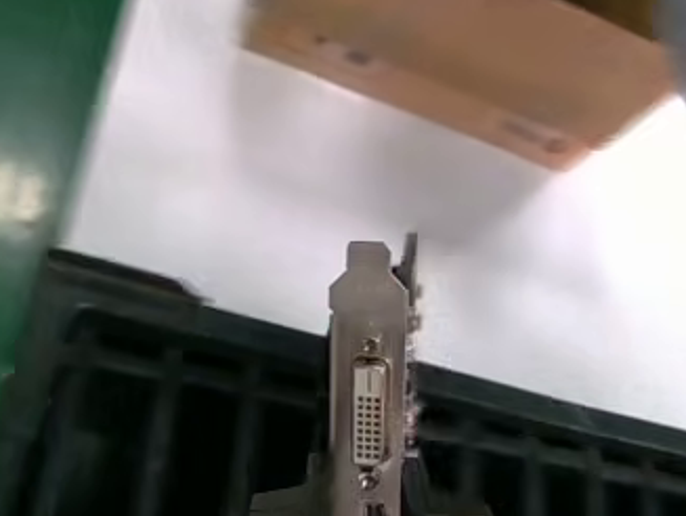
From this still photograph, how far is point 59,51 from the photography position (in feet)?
4.47

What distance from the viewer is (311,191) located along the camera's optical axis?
597mm

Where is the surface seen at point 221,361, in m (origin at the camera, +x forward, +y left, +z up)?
(0.382, 0.056, -0.047)

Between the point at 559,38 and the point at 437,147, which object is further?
the point at 437,147

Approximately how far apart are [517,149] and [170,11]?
1.012 ft

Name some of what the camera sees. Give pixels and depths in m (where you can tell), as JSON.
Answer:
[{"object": "black container", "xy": [170, 403], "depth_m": 0.369}, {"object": "box", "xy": [454, 26], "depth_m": 0.576}, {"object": "graphics card", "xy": [368, 403]}]

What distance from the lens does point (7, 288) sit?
1172 mm

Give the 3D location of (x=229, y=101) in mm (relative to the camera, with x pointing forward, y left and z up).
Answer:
(592, 83, 114)

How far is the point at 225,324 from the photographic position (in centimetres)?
36.5

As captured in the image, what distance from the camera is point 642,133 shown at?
795 millimetres

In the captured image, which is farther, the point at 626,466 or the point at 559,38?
the point at 559,38

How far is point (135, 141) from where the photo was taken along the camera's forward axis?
542mm

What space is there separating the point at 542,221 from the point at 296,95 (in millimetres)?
231

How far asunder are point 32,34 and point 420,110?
37.11 inches

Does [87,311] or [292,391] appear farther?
[292,391]

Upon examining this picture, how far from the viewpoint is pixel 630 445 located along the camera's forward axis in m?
0.45

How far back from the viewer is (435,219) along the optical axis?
2.095 feet

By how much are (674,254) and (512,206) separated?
17.2 centimetres
